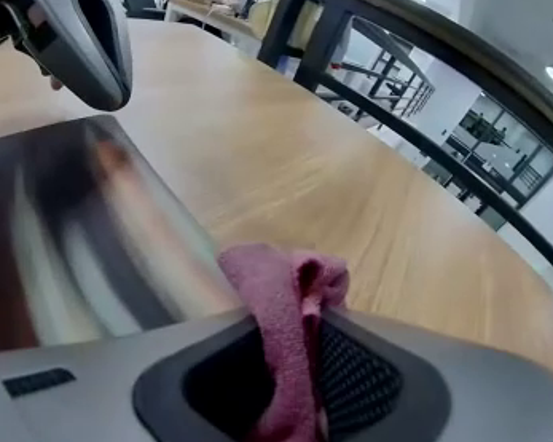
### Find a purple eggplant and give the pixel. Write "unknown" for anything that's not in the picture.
unknown

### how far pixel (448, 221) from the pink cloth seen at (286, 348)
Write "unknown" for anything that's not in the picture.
approx. 30.1 cm

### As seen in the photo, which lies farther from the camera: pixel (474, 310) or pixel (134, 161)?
pixel (474, 310)

